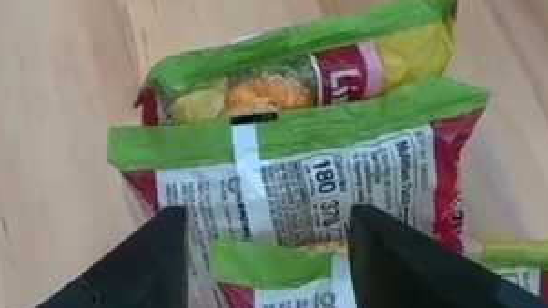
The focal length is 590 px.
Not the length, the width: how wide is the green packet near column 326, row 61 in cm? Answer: 2.6 centimetres.
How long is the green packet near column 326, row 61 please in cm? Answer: 10.4 centimetres.
